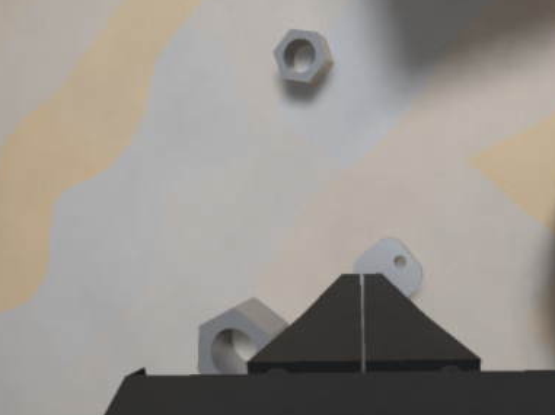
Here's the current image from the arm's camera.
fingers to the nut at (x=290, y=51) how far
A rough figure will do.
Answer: Distance is 8 cm.
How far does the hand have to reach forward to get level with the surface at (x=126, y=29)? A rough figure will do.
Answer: 6 cm more.
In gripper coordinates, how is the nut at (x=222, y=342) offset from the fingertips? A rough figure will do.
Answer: Estimate: 5 cm left, 3 cm down and 1 cm forward.
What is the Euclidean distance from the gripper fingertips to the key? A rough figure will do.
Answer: 1 cm from the fingertips.
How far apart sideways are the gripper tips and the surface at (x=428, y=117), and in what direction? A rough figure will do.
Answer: 2 cm right, more or less.
